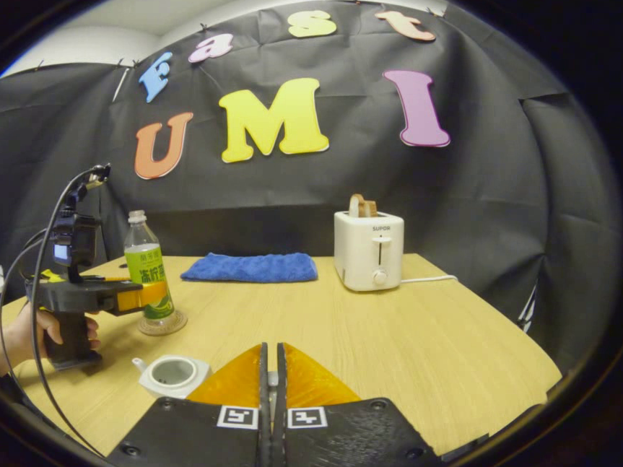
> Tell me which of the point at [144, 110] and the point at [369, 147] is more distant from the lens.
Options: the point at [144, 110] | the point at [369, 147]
the point at [144, 110]
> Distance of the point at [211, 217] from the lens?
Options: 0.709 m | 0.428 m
0.709 m
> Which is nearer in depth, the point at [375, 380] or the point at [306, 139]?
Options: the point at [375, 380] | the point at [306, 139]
the point at [375, 380]
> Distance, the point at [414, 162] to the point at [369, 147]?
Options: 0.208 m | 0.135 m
0.135 m
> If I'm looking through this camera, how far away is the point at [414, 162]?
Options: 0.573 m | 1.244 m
0.573 m
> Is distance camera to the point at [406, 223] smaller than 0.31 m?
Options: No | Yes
No
